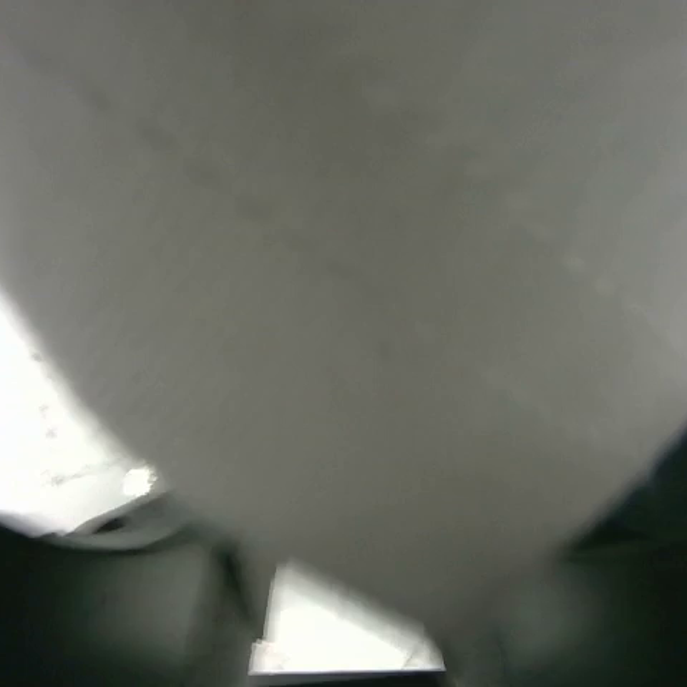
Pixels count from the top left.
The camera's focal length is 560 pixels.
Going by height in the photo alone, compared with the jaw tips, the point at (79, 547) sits lower.
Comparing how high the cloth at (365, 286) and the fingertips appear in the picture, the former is higher.
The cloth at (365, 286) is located 3.5 centimeters from the end effector's fingertips.
